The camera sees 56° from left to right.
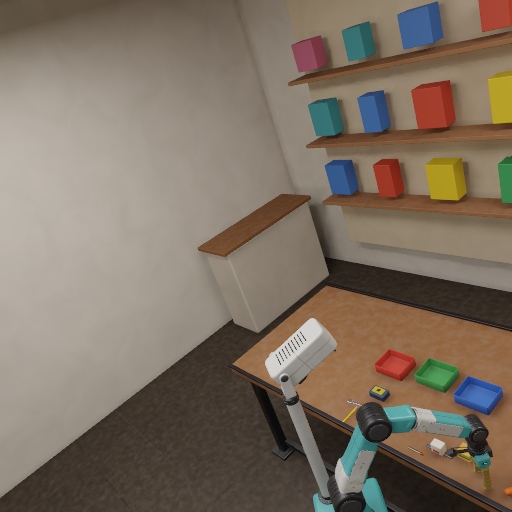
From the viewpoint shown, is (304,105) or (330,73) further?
(304,105)

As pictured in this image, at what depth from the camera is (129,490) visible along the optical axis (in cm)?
348.5

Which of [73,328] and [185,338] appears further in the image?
[185,338]

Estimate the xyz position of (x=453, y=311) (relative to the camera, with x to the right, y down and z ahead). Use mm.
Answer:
(1657, 466, 4052)

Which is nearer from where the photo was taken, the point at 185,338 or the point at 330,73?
the point at 330,73

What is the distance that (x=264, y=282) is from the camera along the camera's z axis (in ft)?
15.246

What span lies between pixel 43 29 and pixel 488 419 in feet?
12.547

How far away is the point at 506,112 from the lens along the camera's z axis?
2933mm

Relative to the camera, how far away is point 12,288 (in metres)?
3.700

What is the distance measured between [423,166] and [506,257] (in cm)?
93.7

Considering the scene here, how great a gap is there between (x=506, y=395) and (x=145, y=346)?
318.2cm

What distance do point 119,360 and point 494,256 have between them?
3277 millimetres

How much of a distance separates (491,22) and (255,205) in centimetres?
281.8

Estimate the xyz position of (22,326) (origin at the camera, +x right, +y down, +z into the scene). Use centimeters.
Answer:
(-182.9, 55.2, 378.4)

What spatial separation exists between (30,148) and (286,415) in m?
2.787

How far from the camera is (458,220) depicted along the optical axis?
382.8 centimetres

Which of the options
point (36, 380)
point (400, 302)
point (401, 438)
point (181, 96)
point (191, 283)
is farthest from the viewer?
point (191, 283)

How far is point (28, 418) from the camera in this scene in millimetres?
3911

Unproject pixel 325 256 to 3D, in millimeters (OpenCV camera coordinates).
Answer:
(810, 6, 5631)

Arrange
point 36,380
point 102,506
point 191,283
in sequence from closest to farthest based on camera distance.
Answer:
point 102,506 < point 36,380 < point 191,283

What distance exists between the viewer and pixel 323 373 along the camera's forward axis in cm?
267.0

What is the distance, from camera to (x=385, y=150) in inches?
157.30

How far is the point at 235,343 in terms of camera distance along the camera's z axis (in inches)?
184.33
